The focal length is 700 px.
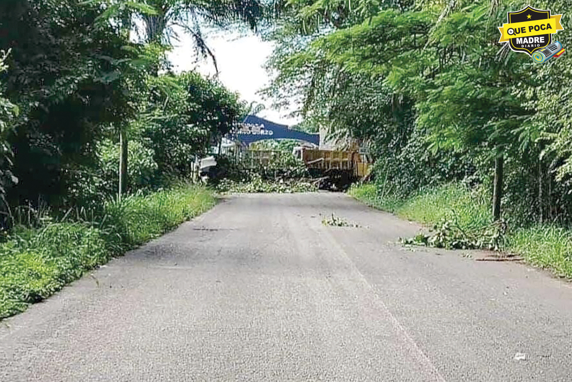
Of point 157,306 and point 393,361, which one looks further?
point 157,306

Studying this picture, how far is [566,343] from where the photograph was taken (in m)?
5.61

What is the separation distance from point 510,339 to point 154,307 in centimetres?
310

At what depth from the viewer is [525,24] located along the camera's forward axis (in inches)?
350

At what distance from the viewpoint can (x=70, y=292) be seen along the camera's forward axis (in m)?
7.00

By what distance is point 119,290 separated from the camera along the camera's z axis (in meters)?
7.21

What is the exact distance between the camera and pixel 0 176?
28.0 feet

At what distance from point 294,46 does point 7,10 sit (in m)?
19.4

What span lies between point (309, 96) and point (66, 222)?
1884 cm

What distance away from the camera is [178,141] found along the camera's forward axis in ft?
68.9

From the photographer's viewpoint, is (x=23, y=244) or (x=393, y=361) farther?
(x=23, y=244)

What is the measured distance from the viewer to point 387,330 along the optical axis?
5781 mm

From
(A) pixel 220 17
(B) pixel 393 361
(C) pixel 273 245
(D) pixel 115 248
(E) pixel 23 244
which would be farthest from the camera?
(A) pixel 220 17

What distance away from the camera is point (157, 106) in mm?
19375

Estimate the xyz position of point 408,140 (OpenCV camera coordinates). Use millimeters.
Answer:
(3845, -1574, 22156)

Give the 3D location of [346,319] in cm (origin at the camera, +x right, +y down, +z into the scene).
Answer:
(53, 112, 615)

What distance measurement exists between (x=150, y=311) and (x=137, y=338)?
94 centimetres

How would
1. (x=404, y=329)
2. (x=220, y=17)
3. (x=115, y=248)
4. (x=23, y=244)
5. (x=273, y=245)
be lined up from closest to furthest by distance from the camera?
(x=404, y=329) < (x=23, y=244) < (x=115, y=248) < (x=273, y=245) < (x=220, y=17)

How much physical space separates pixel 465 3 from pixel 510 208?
4.74m

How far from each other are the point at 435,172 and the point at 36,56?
528 inches

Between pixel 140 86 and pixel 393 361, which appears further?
pixel 140 86

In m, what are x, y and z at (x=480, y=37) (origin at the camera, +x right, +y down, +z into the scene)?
(2.89, -2.28, 10.48)

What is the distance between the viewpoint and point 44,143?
1016 centimetres
